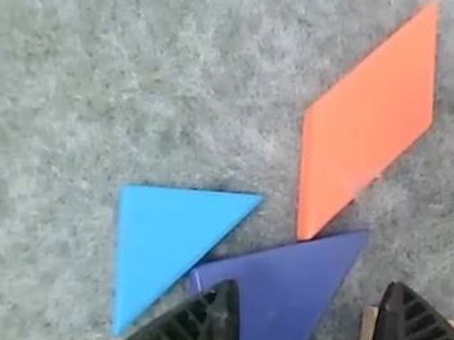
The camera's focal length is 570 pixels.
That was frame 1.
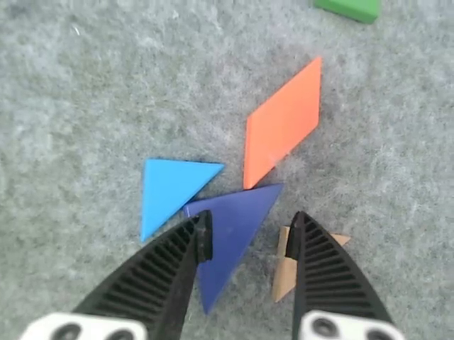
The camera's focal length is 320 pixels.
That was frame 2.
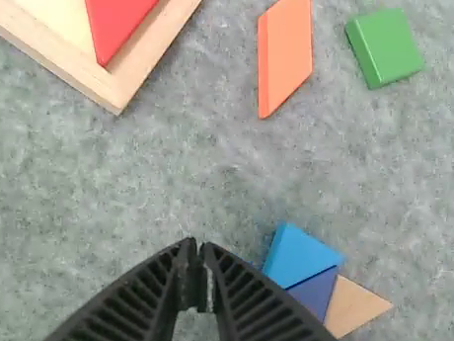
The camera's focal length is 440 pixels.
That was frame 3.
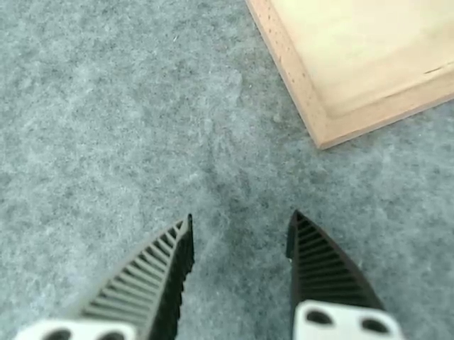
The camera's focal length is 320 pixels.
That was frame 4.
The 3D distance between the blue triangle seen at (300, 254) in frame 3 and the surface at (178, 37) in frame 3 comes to 0.106 m.
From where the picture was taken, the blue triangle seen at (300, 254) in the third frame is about 0.187 m away.
